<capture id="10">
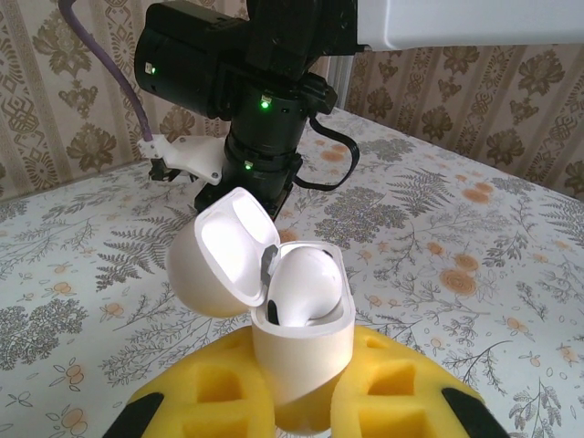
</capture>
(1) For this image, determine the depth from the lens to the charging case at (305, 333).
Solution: 0.064 meters
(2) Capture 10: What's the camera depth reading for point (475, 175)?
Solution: 0.613 meters
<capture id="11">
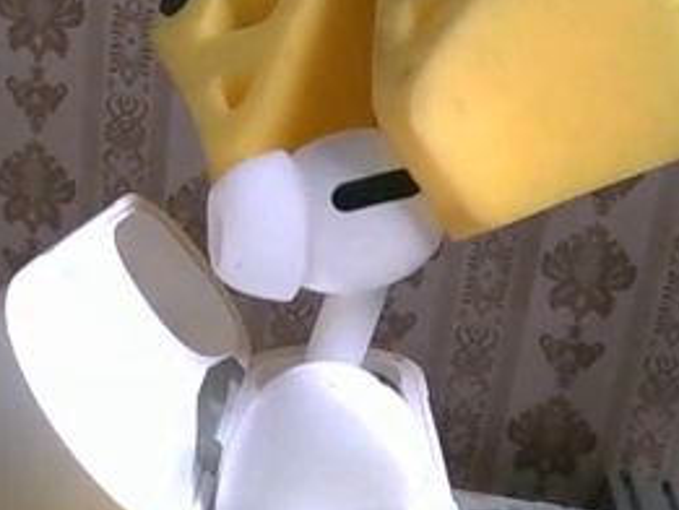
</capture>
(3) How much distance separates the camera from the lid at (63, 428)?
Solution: 0.061 meters
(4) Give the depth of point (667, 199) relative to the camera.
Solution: 0.725 meters
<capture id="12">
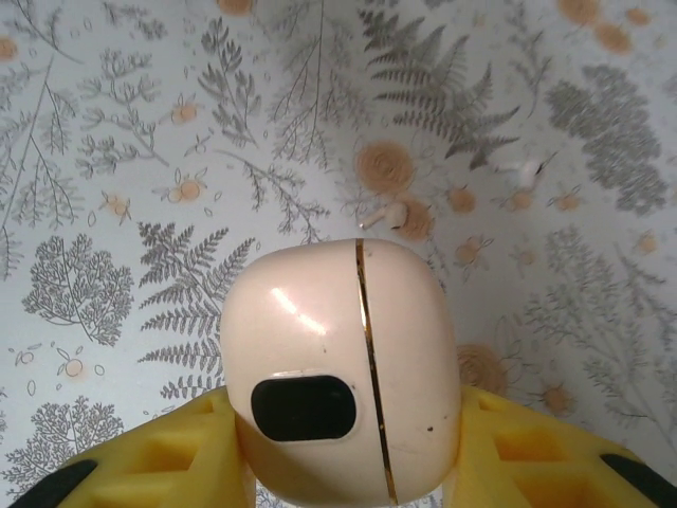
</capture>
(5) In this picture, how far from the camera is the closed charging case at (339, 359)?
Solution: 0.069 meters
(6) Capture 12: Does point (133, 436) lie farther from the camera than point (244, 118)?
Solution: No
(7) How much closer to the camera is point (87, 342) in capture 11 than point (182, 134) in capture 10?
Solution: 0.546 meters
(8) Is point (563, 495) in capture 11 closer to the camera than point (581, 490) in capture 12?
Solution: No
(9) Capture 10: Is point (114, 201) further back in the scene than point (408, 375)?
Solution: Yes
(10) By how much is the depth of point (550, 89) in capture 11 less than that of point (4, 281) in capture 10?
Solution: 0.238 meters
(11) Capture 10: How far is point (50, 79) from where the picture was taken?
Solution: 0.435 meters
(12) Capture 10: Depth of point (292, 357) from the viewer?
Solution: 0.064 meters
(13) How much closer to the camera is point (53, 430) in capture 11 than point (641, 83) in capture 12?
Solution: 0.273 meters
